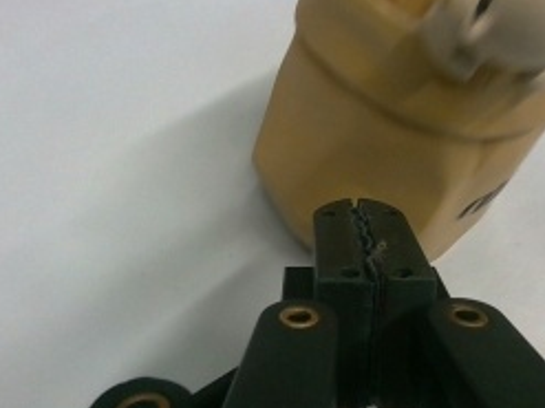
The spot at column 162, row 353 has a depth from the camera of 125 mm.
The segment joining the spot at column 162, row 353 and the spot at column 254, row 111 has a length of 96 mm.
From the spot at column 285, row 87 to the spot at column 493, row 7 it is 62 mm.
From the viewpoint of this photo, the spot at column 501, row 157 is 107 mm away.
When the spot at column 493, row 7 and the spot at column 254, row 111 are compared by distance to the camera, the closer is the spot at column 493, row 7.
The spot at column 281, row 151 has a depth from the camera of 130 mm.
